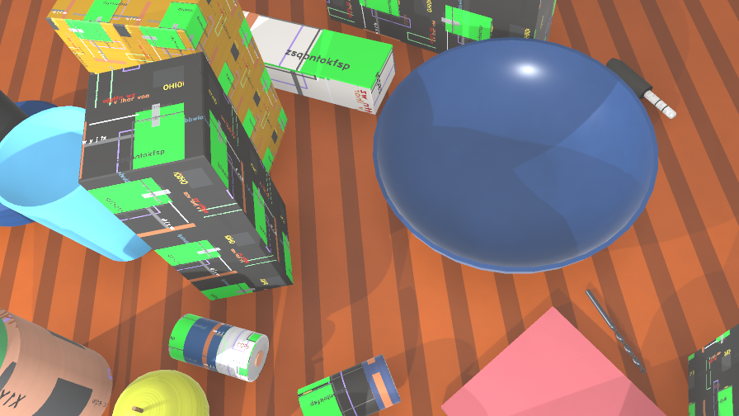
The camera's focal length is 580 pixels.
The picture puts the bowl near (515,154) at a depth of 0.47 metres.
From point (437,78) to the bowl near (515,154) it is 0.09 metres.
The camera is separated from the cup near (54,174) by 0.44 metres.
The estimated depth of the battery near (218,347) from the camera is 0.40 metres.
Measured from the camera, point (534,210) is 0.45 metres away.
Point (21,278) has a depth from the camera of 0.48 metres.
